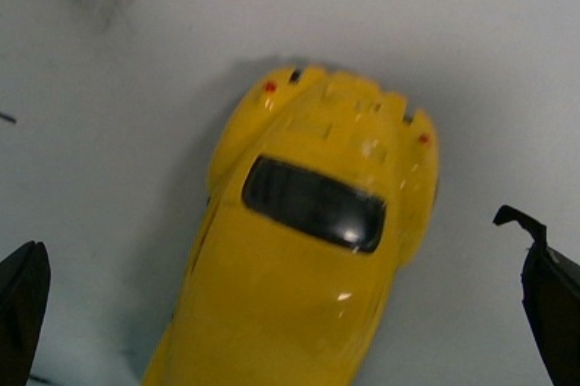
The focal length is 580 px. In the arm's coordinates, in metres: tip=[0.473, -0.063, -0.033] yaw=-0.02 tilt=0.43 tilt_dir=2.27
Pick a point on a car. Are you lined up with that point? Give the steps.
Car: pixel (324, 169)
Where the gripper would land: (273, 242)
Gap right in the picture: about 0.008 m
Gap up in the picture: about 0.012 m
Picture right, in the arm's axes = (cos(yaw), sin(yaw)) = (cos(-0.02), sin(-0.02)) = (1.000, -0.020)
Picture up, in the arm's axes = (-sin(yaw), cos(yaw)) = (0.020, 1.000)
Move = gap right * picture right + gap up * picture up = 0.008 * (1.000, -0.020) + 0.012 * (0.020, 1.000) = (0.008, 0.012) m
Target = tip + move = (0.473, -0.063) + (0.008, 0.012) = (0.481, -0.051) m
Distance to move = sqrt(0.008^2 + 0.012^2) = 0.014 m
Lined up (within 0.02 m)? 0.014 < 0.02, so yes
